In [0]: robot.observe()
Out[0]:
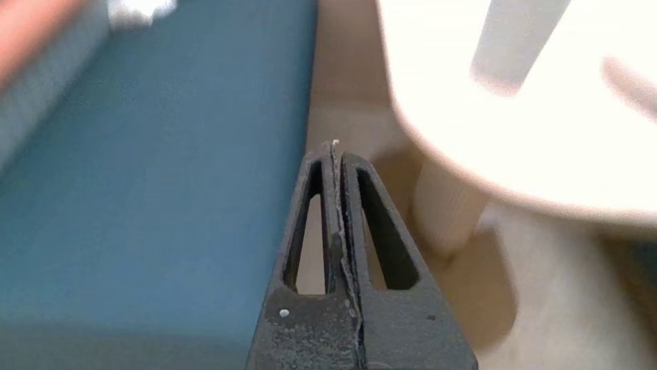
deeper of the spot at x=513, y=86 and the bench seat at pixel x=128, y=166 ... bench seat at pixel x=128, y=166
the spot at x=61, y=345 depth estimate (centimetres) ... 57.5
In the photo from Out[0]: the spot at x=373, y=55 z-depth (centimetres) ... 163.0
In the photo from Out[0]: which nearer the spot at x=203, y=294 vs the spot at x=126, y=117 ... spot at x=203, y=294
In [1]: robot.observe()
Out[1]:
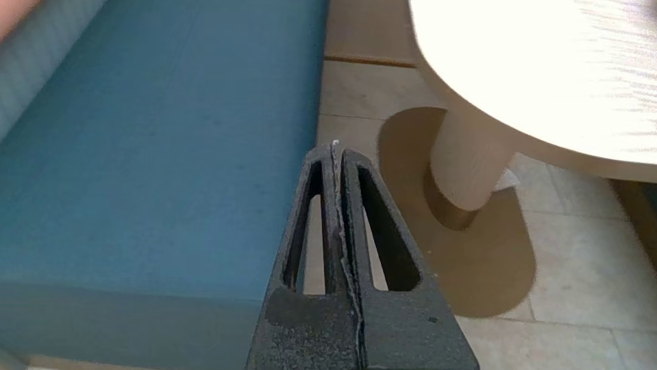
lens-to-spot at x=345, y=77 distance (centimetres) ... 165.9
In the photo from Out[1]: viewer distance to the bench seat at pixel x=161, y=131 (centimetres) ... 71.0
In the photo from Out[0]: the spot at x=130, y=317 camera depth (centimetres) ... 54.9
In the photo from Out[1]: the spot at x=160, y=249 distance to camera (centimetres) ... 57.1
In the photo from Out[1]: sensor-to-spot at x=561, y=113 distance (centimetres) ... 38.5
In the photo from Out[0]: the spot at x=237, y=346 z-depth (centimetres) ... 57.1
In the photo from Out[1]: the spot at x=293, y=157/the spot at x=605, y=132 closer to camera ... spot at x=605, y=132
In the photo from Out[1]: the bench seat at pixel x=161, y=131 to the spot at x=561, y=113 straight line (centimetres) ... 56.7
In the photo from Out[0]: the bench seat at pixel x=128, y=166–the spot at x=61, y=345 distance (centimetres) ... 29.4
